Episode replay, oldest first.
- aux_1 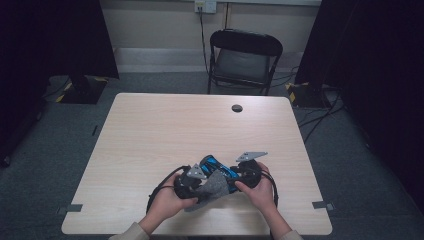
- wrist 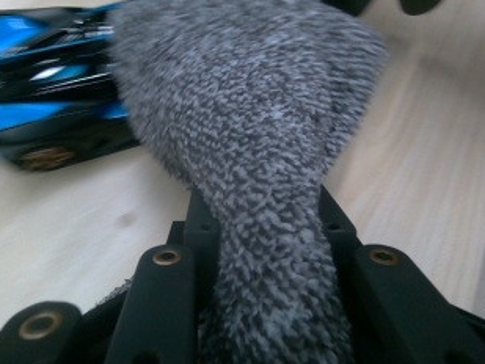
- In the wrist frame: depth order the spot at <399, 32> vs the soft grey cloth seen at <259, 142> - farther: The spot at <399, 32>.
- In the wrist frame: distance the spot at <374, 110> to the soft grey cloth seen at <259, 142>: 135 mm.
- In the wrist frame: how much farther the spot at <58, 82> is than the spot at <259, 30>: 31 mm.
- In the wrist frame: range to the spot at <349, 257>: 77 mm.
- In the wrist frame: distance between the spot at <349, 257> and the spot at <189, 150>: 48 mm.
